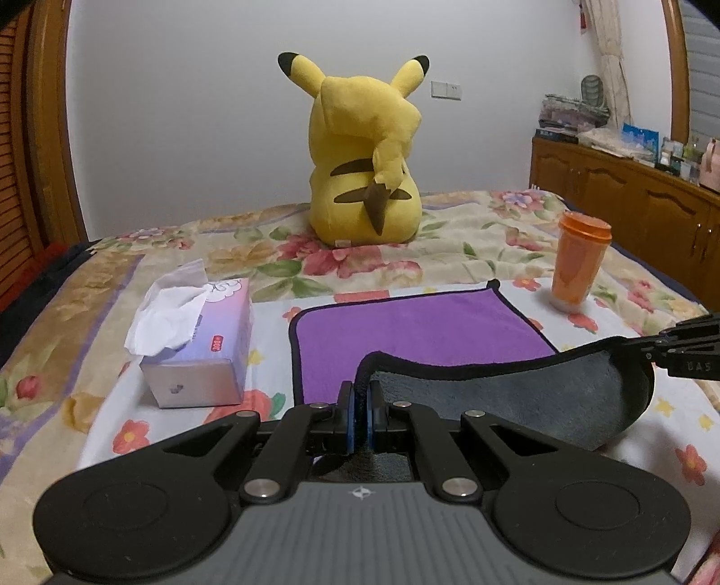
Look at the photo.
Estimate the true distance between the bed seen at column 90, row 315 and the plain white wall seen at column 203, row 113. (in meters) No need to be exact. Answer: About 1.25m.
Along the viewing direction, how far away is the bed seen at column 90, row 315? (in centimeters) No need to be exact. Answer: The camera is 40cm from the bed seen at column 90, row 315.
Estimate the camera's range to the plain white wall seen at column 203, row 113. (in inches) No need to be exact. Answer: Depth: 47in.
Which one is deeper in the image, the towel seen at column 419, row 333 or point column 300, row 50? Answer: Point column 300, row 50 is farther.
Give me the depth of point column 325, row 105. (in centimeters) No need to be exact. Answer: 52cm or so.
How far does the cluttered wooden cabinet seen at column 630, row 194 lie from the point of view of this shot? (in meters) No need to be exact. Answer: I'd say 1.04m.
